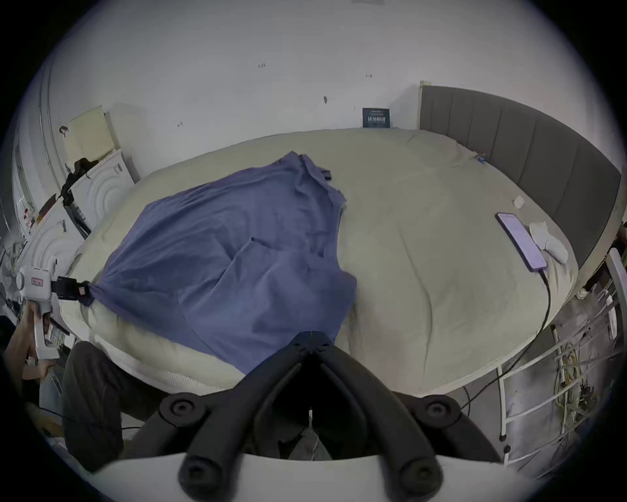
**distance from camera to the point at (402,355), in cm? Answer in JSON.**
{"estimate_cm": 16.2}

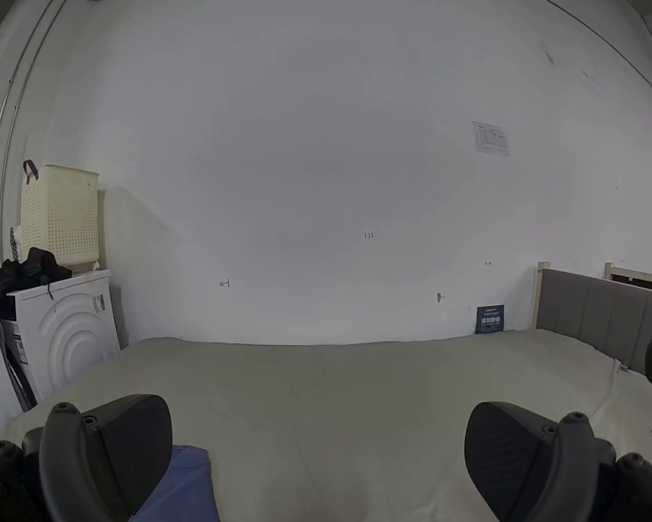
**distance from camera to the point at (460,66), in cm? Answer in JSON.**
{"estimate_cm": 109.4}

